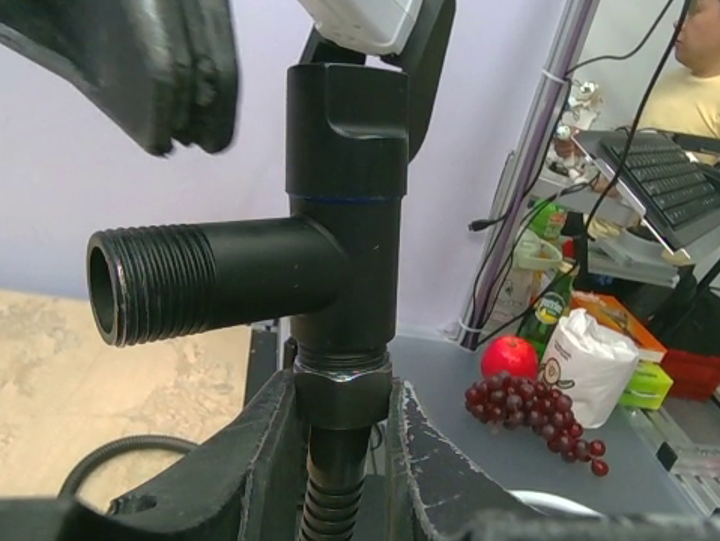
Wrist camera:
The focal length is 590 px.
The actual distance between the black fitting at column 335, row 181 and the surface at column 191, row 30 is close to five centimetres.
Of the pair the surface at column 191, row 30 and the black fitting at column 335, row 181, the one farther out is the black fitting at column 335, row 181.
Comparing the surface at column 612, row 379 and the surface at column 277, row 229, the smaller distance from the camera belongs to the surface at column 277, row 229.
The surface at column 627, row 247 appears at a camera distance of one hundred forty-four centimetres.
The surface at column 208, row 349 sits seventy-eight centimetres from the camera.
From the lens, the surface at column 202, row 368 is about seventy-three centimetres away.
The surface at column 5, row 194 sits seventy-nine centimetres from the camera.
